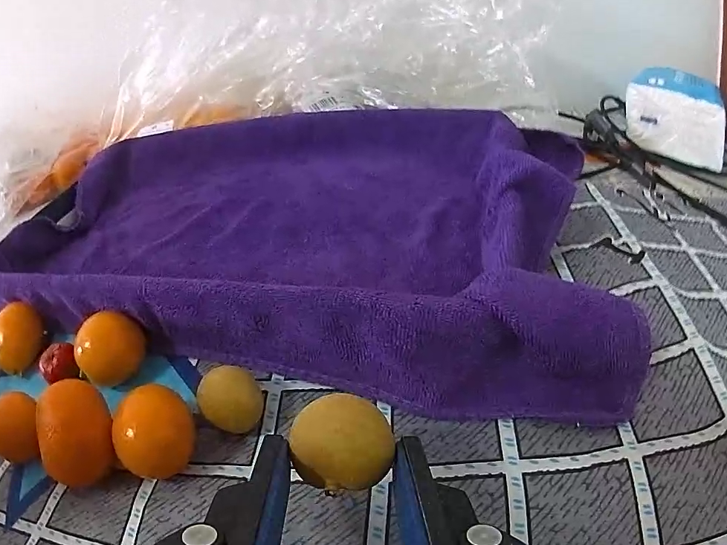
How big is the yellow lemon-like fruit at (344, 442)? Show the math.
Real span ~ 2.7 cm
Opposite edges: (288, 442), (394, 442)
Span in pixels = 394 - 288 = 106 px
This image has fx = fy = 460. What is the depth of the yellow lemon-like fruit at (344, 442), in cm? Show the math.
Distance = focal length * real span / span in pixels = 460 * 2.7 / 106 = 11.7 cm
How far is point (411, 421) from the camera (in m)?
0.157
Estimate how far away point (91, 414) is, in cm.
14.5
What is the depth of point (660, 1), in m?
0.300
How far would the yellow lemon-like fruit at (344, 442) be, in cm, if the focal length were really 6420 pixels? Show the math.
Distance = focal length * real span / span in pixels = 6420 * 2.7 / 106 = 163.5 cm
